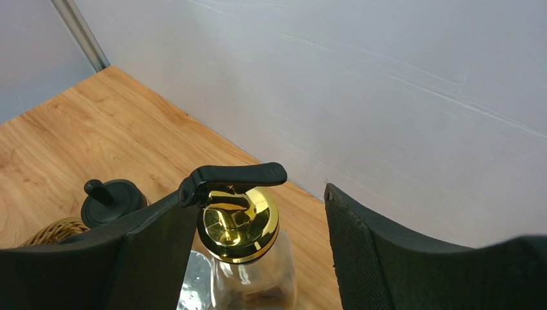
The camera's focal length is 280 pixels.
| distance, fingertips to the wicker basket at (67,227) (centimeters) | 31 |
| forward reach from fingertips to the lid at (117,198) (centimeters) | 7 |
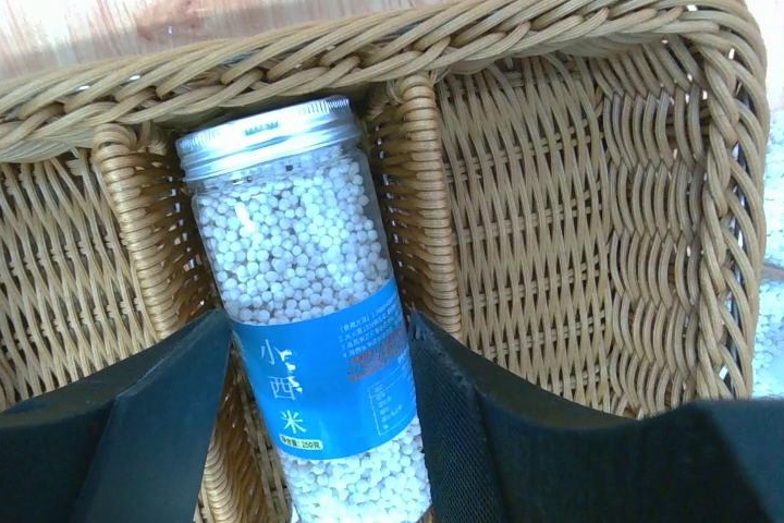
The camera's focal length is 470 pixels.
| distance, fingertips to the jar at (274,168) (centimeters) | 5 |
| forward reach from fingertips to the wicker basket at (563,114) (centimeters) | 8 |
